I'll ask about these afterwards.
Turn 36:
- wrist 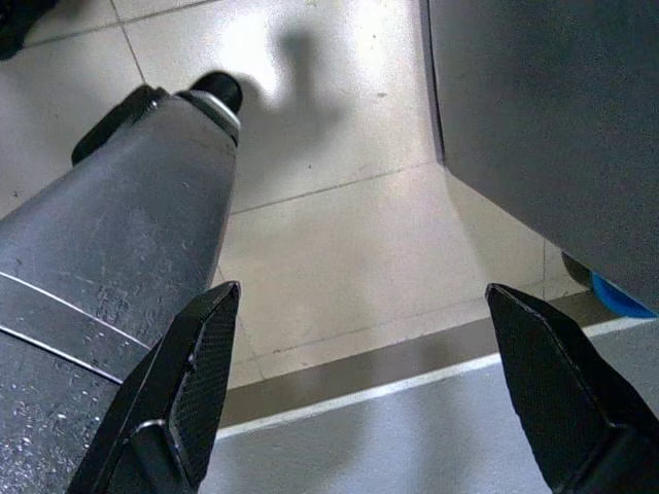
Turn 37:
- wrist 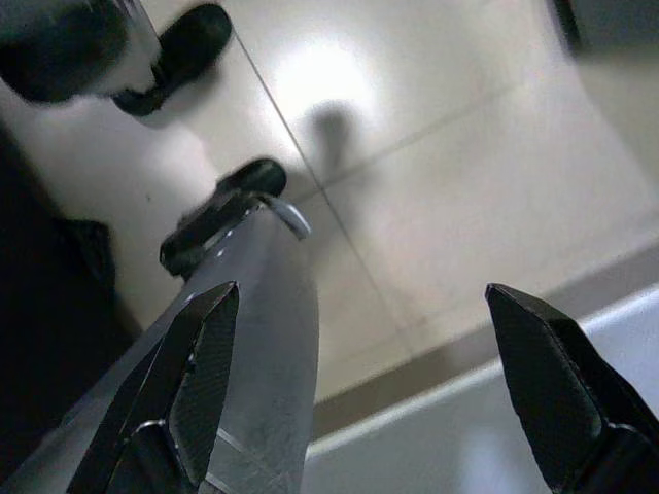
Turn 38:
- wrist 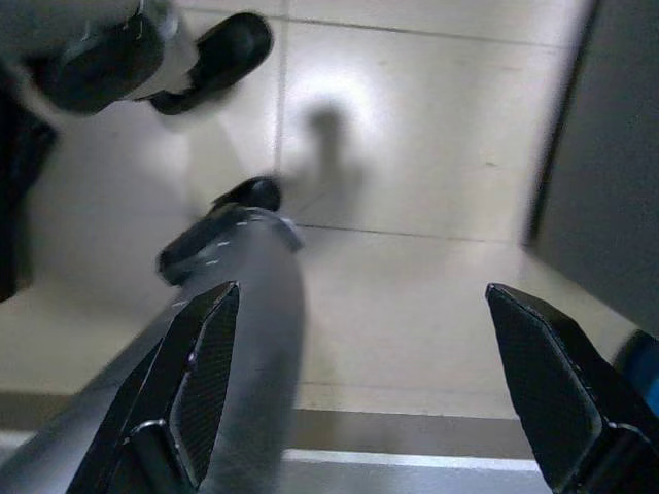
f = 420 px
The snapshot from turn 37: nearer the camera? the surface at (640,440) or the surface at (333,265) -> The surface at (640,440).
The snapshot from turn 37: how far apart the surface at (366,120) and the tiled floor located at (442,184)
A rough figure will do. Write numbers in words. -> Six inches.
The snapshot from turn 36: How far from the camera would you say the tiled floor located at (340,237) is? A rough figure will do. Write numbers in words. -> Twenty-eight inches.
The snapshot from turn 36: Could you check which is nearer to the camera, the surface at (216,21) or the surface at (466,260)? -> The surface at (216,21).
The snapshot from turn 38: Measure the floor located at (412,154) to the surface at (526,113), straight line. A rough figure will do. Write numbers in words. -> Seven inches.
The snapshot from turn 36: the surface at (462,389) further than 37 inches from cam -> No.
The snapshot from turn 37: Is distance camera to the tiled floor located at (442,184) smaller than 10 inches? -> No.
